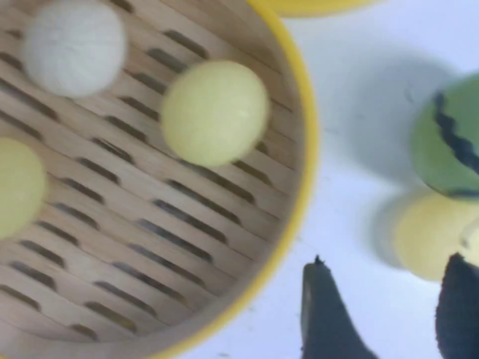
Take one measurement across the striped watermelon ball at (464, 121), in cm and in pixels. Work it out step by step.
True size ≈ 5.6 cm
Endpoints: (464, 78), (464, 199)
Size in pixels = 199 - 78 = 121 px
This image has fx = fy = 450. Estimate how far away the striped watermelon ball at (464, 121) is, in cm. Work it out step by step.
Distance from the camera = focal length × true size / size in pixels = 450 × 5.6 / 121 = 20.8 cm
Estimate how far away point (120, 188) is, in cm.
24.7
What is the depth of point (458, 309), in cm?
10.4
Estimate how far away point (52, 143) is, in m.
0.245
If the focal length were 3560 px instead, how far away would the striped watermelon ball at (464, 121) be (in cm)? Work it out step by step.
Distance from the camera = focal length × true size / size in pixels = 3560 × 5.6 / 121 = 164.8 cm
